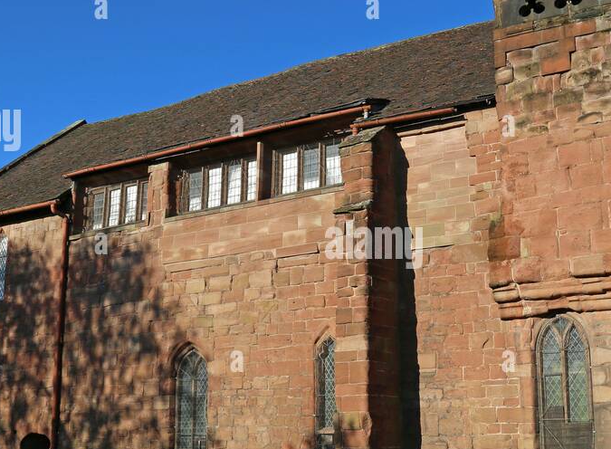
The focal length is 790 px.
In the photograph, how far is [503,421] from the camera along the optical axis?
38.7 ft

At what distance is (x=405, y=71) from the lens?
16.4 m

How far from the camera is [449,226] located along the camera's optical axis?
43.3ft

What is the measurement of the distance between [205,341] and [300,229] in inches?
118

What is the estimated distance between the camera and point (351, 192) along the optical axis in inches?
537

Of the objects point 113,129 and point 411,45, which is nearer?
point 411,45

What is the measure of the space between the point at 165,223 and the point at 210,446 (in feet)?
15.6

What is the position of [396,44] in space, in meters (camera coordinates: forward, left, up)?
(18.76, -2.13, 4.17)

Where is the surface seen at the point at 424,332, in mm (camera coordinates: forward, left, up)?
(12925, -1979, -1787)

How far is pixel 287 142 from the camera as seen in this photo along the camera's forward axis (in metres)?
15.8

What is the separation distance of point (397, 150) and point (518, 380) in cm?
463

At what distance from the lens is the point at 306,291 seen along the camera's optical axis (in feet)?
47.1

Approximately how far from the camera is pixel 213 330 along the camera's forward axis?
1548 centimetres

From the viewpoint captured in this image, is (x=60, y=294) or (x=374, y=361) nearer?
(x=374, y=361)

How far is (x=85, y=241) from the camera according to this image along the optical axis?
59.8 ft

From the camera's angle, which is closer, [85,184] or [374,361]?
[374,361]

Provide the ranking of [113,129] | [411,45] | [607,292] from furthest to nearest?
1. [113,129]
2. [411,45]
3. [607,292]

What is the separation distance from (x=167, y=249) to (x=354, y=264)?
512 centimetres

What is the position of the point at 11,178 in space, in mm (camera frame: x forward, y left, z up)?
(23150, 8174, 1237)

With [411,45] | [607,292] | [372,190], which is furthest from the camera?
[411,45]

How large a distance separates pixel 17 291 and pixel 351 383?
1028 cm

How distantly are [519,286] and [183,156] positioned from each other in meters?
8.00

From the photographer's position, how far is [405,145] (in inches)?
555
